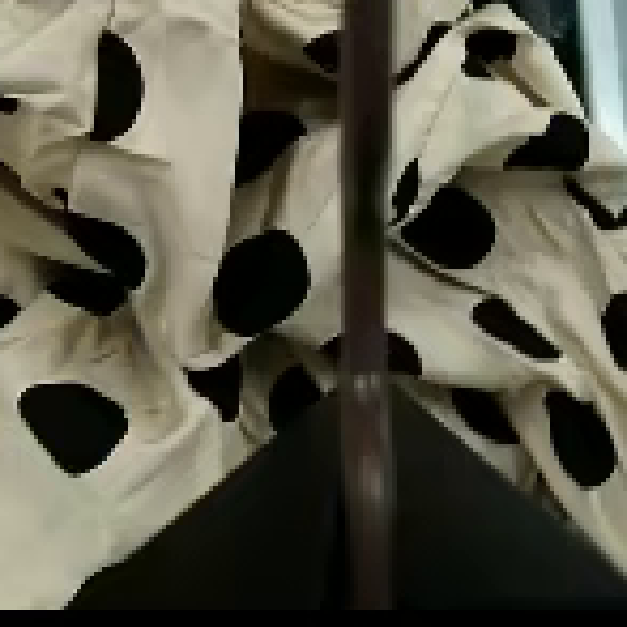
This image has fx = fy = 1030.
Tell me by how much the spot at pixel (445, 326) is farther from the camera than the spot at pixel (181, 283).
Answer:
Estimated 1.9 inches.
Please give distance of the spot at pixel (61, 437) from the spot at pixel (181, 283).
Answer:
It comes to 2.2 inches.
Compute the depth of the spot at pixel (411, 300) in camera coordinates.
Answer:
It's 10.6 inches away.
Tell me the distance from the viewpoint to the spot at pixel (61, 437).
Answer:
The camera is 9.5 inches from the spot at pixel (61, 437).
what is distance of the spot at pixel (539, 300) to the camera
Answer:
Depth: 11.0 inches.
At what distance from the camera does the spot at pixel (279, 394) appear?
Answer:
The spot at pixel (279, 394) sits about 10.9 inches away.
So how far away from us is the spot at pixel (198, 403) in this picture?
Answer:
9.7 inches or so.
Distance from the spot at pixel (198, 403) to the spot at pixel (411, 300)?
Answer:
roughly 2.5 inches
